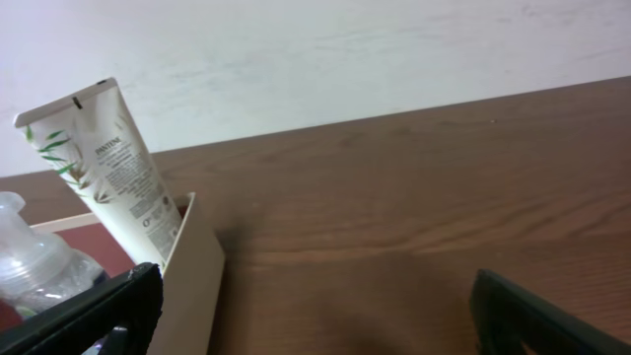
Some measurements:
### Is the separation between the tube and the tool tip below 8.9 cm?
No.

